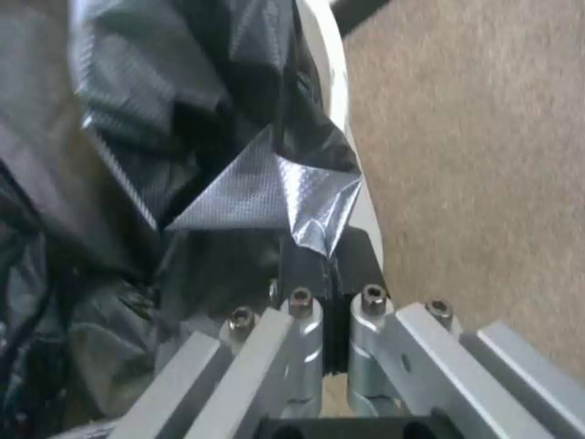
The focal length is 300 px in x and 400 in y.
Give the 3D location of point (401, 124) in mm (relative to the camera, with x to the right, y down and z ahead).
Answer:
(160, -105, 437)

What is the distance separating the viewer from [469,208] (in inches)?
14.64

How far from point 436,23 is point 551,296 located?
33.0cm

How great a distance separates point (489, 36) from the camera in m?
0.418

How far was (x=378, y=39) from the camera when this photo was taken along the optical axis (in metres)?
0.495

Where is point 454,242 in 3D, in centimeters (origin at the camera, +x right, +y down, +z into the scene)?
(20.1, 2.3, 36.8)

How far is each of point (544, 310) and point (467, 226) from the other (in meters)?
0.100

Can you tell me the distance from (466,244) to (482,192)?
0.180 feet

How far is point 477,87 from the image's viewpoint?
0.406 m

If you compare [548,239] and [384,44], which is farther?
[384,44]

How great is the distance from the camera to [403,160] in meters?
0.422

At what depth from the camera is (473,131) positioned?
394mm

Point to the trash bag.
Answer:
(202, 153)

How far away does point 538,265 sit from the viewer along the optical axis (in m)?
0.327

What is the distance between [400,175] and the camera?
0.417 m

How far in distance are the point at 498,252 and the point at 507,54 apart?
21.3 centimetres

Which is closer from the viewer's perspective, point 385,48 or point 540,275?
point 540,275

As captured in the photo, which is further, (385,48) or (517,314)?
(385,48)
